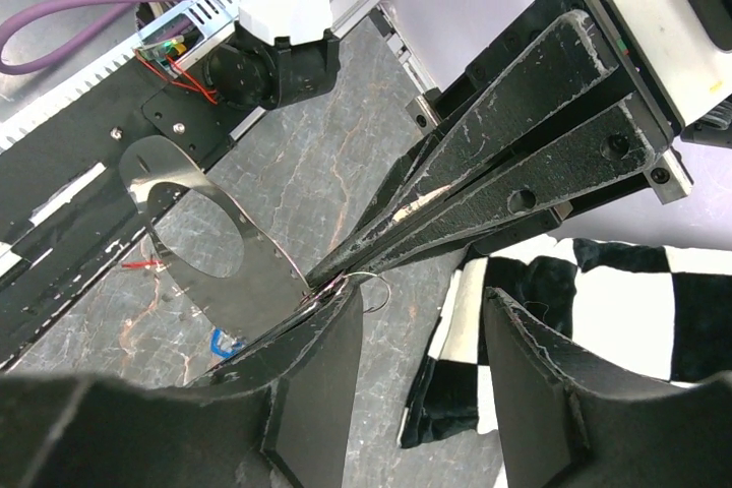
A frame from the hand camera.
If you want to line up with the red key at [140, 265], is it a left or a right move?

Left

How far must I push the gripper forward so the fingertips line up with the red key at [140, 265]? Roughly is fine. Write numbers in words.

Seventeen centimetres

